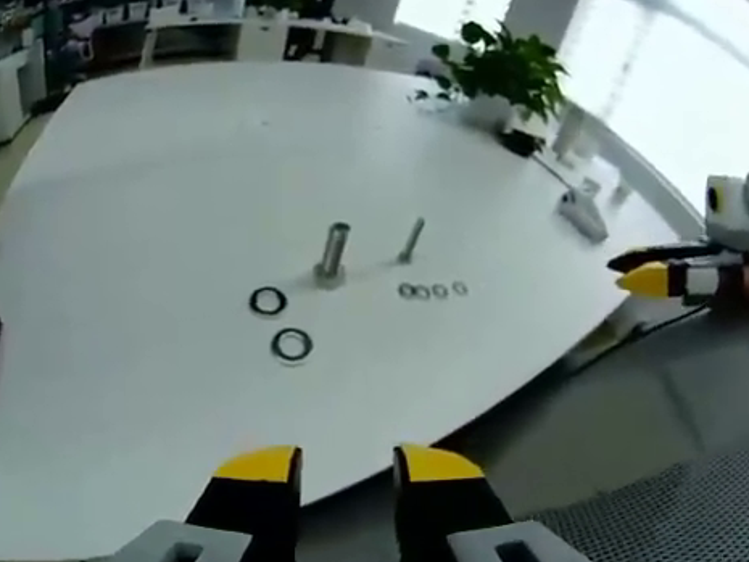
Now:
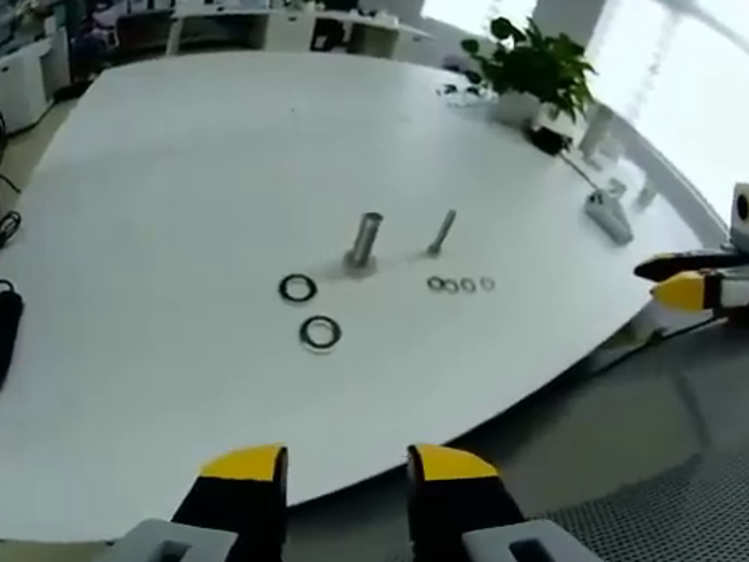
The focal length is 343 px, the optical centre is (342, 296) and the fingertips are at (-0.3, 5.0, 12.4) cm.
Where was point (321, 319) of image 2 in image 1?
[292, 332]
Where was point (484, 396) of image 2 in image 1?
[460, 401]
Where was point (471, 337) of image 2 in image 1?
[444, 342]
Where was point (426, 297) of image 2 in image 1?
[397, 304]
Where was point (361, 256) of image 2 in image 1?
[330, 267]
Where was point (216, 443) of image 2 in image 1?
[194, 457]
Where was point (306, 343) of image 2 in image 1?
[278, 356]
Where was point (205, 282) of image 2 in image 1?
[176, 298]
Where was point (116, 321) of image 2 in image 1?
[92, 338]
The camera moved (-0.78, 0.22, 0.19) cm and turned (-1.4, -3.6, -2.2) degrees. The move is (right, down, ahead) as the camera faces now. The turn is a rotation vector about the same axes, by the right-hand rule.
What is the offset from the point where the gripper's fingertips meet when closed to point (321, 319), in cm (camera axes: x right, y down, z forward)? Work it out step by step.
Same point in image 1: (292, 332)
Lens distortion: small
With the camera's turn undone = (292, 332) rotated by (1.4, 3.6, 2.2) degrees = (313, 322)
Shift in x = 313 - 321 = -8 px, too small to triangulate
Depth ≈ 29.9 cm
Right of the camera = (x - centre x) · depth / focal length = (321 - 342) · 29.9 / 343 = -1.8 cm
Down from the camera = (y - centre y) · depth / focal length = (319 - 296) · 29.9 / 343 = 2.0 cm
From the fingertips = (right, down, depth) - fingertips = (-1.8, 2.0, 29.9) - (-0.3, 5.0, 12.4) = (-1.5, -3.0, 17.5) cm
If I closed now, would that point be between the fingertips? no
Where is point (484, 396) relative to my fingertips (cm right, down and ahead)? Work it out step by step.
Same point in image 1: (460, 401)
Lens distortion: too large to triangulate
Depth ≈ 28.0 cm
Right of the camera ≈ 12.7 cm
Down from the camera ≈ 9.0 cm
From the fingertips = (right, down, depth) - fingertips = (12.7, 9.0, 28.0) - (-0.3, 5.0, 12.4) = (13.0, 4.0, 15.6) cm
If I closed now, would that point be between the fingertips? no
